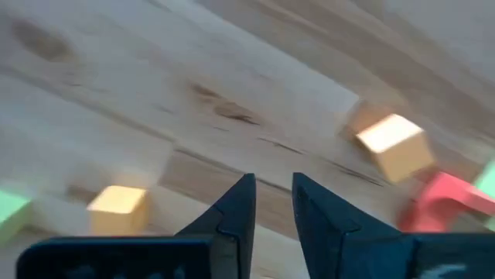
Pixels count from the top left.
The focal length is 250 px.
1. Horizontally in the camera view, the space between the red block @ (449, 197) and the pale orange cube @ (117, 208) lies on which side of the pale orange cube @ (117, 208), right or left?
right
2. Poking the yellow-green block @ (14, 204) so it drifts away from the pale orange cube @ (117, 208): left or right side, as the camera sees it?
right
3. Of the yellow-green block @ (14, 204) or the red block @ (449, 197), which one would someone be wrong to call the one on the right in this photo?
the yellow-green block
